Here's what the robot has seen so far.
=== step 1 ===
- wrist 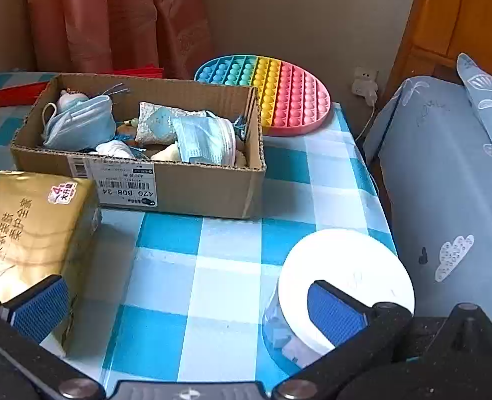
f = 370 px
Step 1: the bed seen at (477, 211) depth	64 centimeters
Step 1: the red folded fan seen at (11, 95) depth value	43 centimeters
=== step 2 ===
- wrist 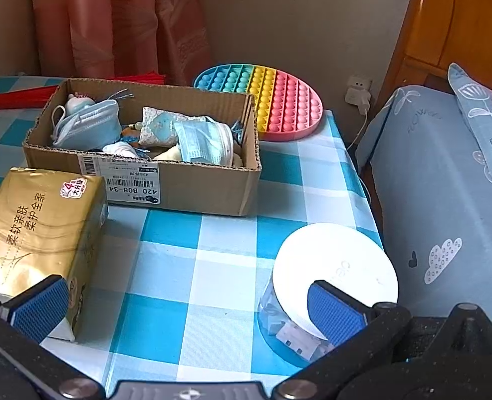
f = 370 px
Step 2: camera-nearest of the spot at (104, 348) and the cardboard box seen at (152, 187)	the spot at (104, 348)
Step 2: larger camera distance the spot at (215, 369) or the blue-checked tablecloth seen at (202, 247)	the blue-checked tablecloth seen at (202, 247)
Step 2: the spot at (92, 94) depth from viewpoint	41 centimeters
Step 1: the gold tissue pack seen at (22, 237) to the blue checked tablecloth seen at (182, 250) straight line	14 centimeters
